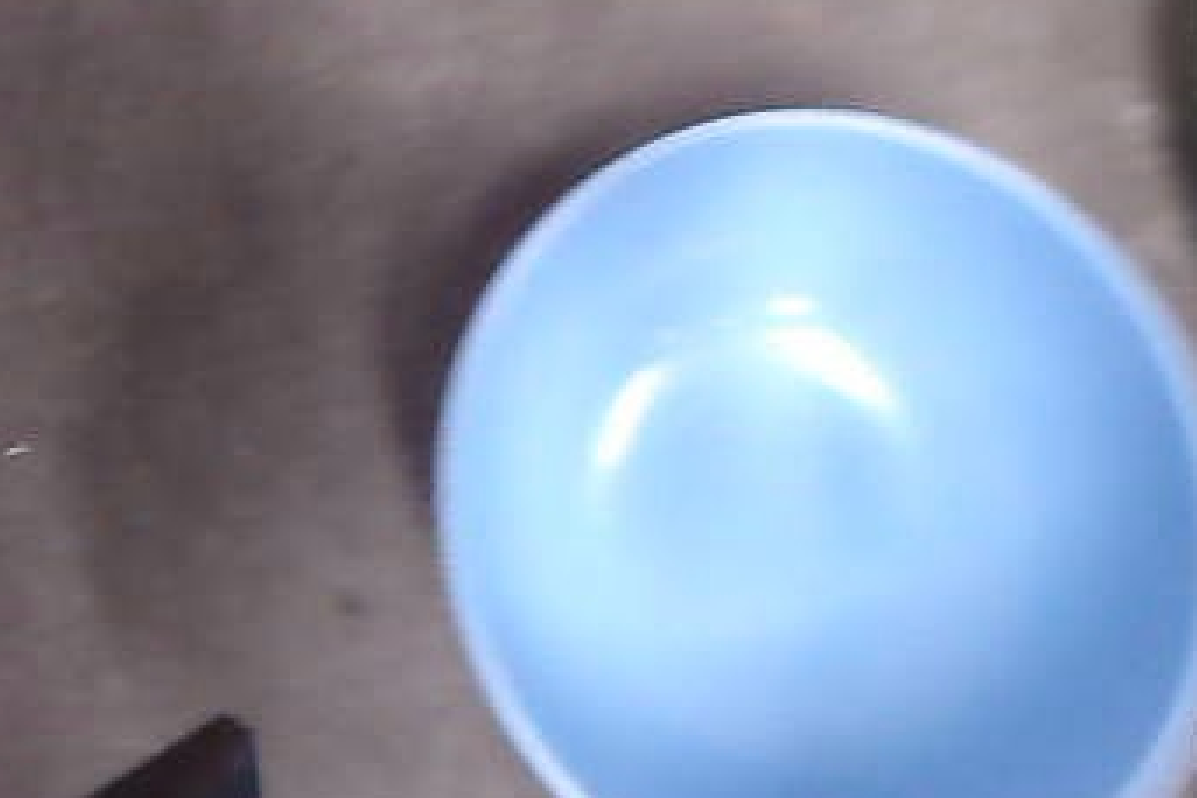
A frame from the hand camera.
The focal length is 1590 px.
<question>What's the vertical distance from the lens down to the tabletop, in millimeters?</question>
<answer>The lens's height over the tabletop is 300 mm.</answer>
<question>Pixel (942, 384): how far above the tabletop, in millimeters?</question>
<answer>Measured up from the tabletop, pixel (942, 384) is at 16 mm.</answer>
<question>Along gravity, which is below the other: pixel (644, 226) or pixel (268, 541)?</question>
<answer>Of pixel (644, 226) and pixel (268, 541), pixel (268, 541) is lower.</answer>
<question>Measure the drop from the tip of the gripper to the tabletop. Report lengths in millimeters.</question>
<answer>To bring its tips level with the tabletop, the hand must descend 178 mm.</answer>
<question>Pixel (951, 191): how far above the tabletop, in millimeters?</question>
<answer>Measured up from the tabletop, pixel (951, 191) is at 47 mm.</answer>
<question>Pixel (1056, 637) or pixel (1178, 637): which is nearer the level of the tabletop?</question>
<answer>Of pixel (1056, 637) and pixel (1178, 637), pixel (1056, 637) is lower.</answer>
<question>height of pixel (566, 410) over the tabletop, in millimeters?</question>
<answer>Relative to the tabletop, the height of pixel (566, 410) is 19 mm.</answer>
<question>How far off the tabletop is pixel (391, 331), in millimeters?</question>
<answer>Relative to the tabletop, the height of pixel (391, 331) is 0 mm.</answer>
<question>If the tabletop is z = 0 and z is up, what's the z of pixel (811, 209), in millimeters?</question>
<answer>Pixel (811, 209) is 35 mm above the tabletop.</answer>
